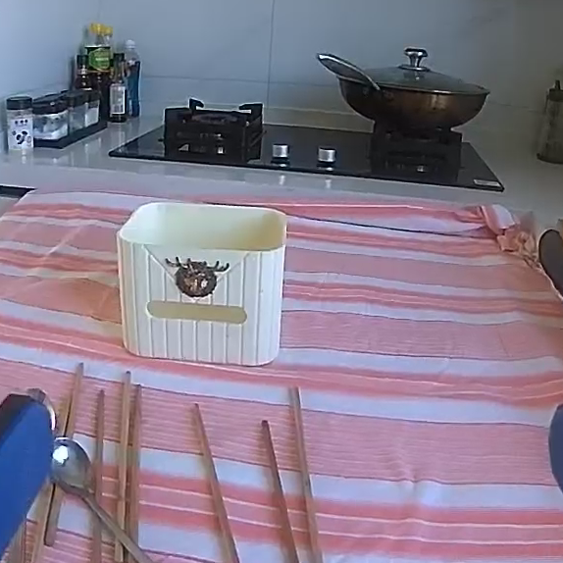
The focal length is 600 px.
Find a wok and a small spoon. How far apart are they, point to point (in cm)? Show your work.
Wok: pixel (409, 96), depth ≈ 109.8 cm
Small spoon: pixel (72, 464), depth ≈ 39.9 cm
Difference in the image plane ≈ 55.5 cm
Depth difference = 109.8 - 39.9 = 69.9 cm
Total distance = √(difference in the image plane² + depth difference²) = √(55.5² + 69.9²) = 89.3 cm
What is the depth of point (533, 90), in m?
1.44
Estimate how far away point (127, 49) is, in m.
1.48
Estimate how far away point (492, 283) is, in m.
0.79
